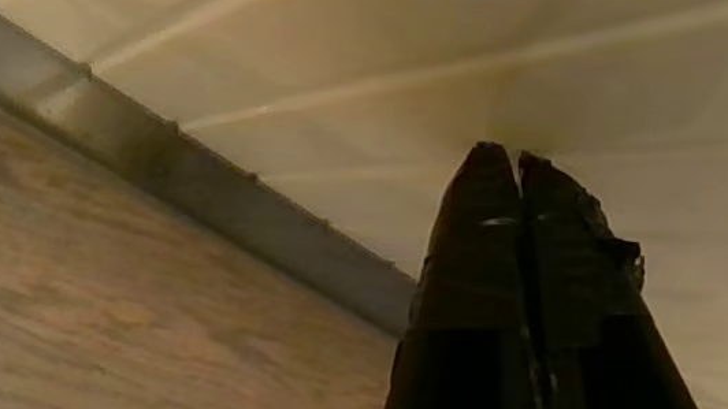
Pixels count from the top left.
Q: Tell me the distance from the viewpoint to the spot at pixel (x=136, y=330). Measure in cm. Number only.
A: 47.2
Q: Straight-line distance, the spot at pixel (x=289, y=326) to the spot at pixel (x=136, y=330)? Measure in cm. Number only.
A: 8.8
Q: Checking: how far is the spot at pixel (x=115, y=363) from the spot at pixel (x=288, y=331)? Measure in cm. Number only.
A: 9.9
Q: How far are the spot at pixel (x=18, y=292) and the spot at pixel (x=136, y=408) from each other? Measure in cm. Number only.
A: 8.5
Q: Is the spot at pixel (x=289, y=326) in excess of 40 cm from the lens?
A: yes
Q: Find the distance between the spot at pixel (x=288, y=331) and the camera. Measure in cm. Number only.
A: 51.7
